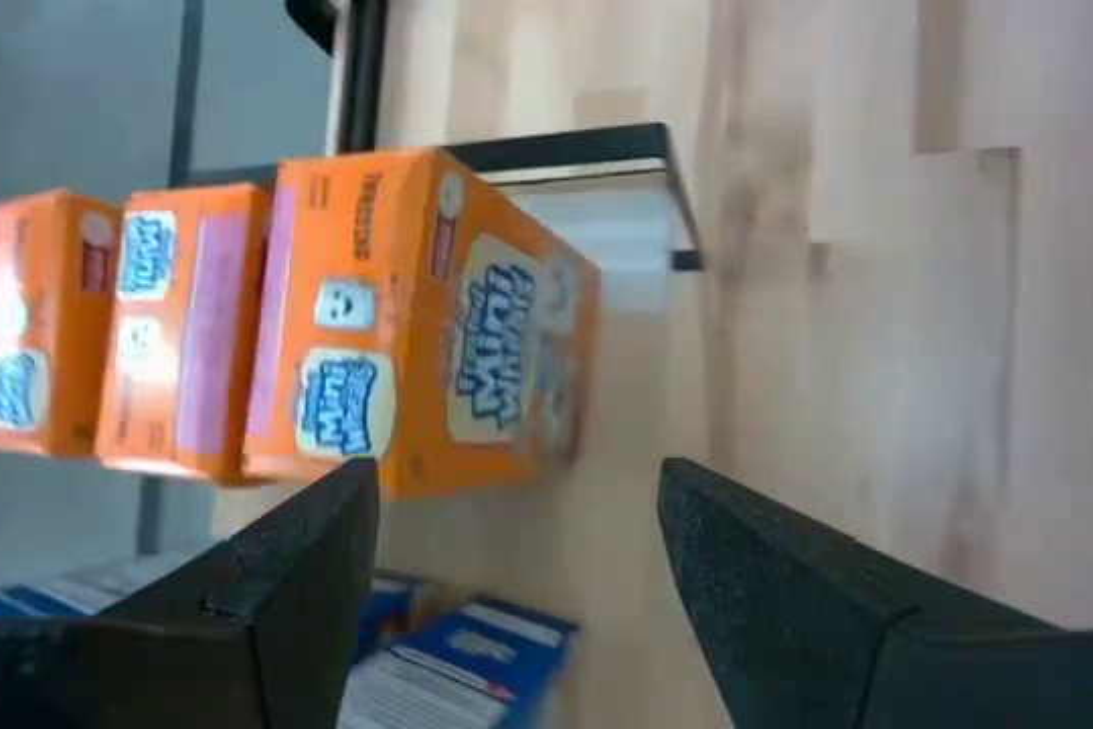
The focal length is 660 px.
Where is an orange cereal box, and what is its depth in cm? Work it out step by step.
Pixel: (183, 335)
Opposite edges: (166, 472), (199, 188)
Size in the image = √((199 - 166)² + (472 - 188)²) = 286 px
Actual size ≈ 6.8 cm
Depth = focal length · actual size / size in the image = 660 · 6.8 / 286 = 15.7 cm
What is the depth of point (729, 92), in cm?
36.3
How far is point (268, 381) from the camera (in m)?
0.141
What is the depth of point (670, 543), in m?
0.101
